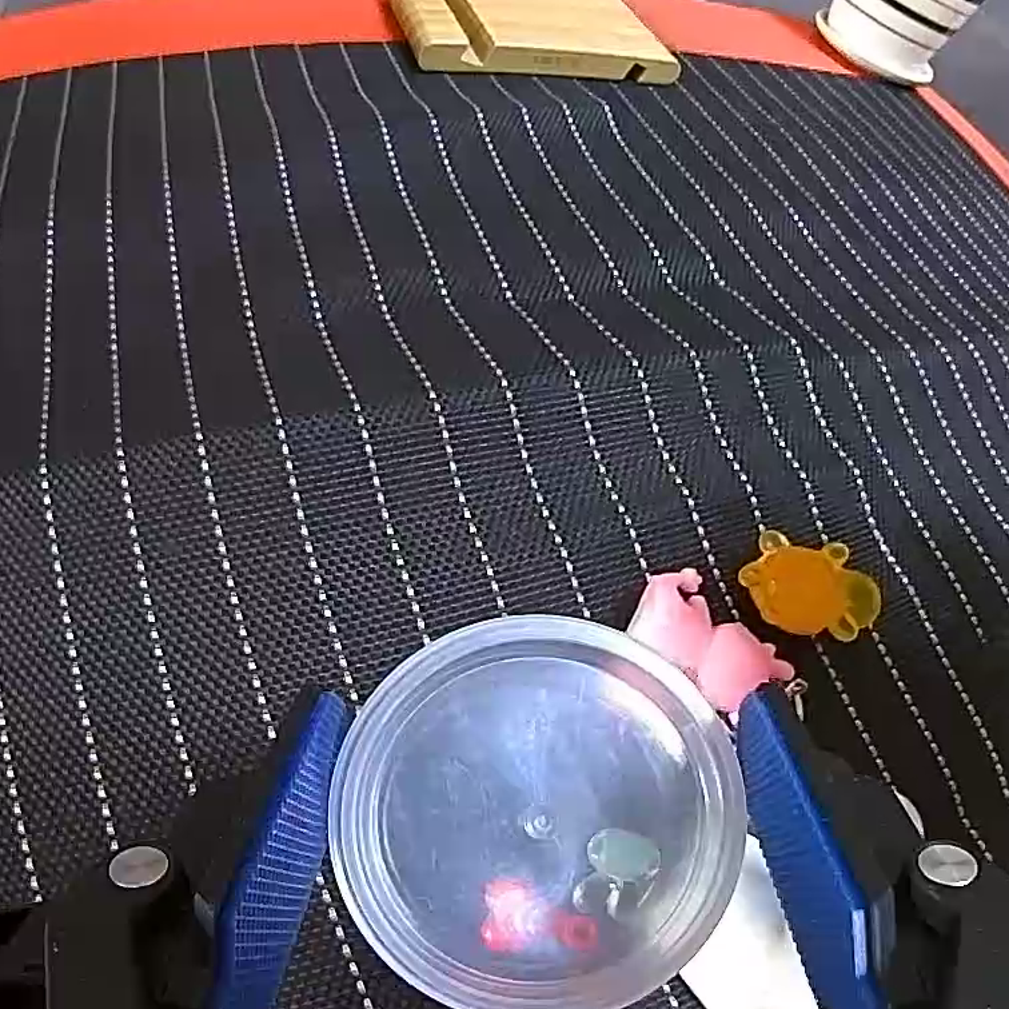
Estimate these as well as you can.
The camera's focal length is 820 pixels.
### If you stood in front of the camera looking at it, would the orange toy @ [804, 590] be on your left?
Yes.

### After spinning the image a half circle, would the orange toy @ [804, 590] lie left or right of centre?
Left.

